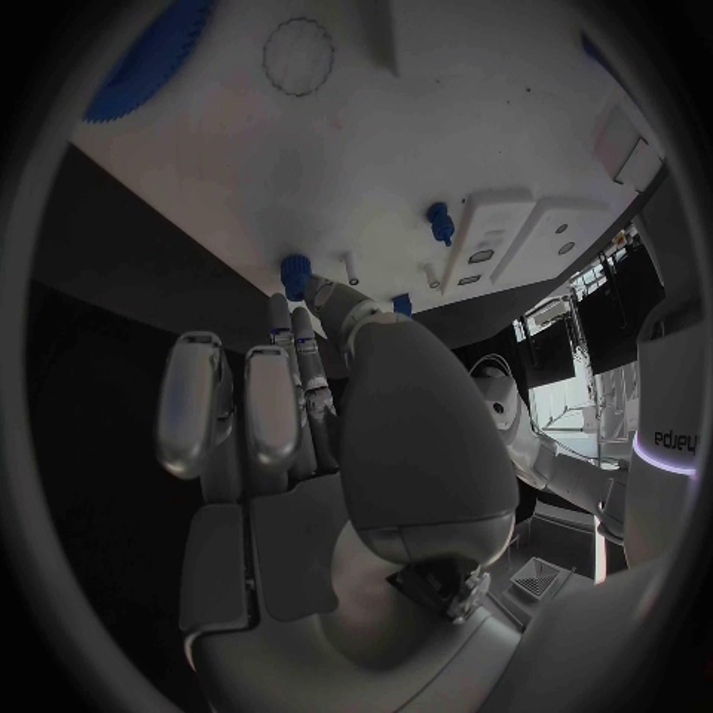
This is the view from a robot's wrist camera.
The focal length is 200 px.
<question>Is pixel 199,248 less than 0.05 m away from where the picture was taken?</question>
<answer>no</answer>
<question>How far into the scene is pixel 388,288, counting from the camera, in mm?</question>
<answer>190 mm</answer>
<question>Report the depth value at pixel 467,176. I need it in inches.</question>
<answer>3.2 in</answer>
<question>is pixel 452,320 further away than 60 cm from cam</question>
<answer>no</answer>
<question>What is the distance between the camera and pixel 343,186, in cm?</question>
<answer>8.4 cm</answer>
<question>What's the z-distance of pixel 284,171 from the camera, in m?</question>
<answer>0.070 m</answer>
